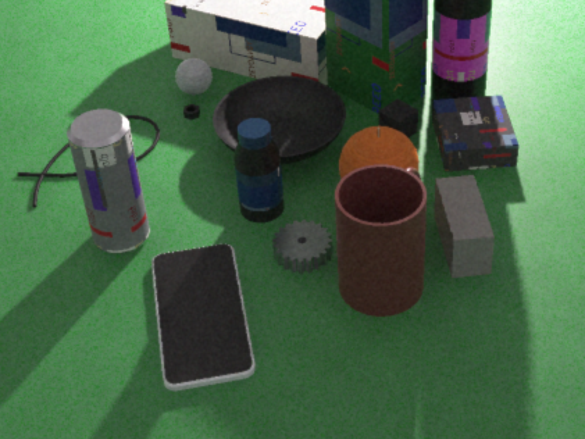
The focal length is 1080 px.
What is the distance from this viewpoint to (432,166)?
1074 mm

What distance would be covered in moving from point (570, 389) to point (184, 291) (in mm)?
342

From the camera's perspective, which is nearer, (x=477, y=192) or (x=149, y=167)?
(x=477, y=192)

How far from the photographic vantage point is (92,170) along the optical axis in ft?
3.067

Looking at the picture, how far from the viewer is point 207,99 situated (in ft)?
3.861

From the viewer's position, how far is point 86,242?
3.355 feet

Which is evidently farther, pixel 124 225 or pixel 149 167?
pixel 149 167

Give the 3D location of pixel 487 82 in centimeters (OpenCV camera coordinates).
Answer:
(21.4, -15.1, 117.1)

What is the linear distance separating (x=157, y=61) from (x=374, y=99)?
0.877 feet

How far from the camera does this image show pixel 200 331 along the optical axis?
0.922 meters

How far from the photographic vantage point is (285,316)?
94.0 centimetres

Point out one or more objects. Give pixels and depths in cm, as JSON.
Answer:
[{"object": "bowl", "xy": [289, 113], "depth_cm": 114.2}, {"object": "ball", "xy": [193, 77], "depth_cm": 115.5}, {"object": "mug", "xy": [381, 250], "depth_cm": 87.8}, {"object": "bottle", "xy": [462, 7], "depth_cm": 104.8}]

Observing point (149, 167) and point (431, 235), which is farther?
point (149, 167)

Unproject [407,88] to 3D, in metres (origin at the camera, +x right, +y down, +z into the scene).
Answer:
(0.122, -0.139, 1.129)

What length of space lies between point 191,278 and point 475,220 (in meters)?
0.259

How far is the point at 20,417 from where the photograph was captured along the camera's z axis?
2.883 ft

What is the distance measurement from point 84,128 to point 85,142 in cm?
1.8

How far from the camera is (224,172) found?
1085 millimetres
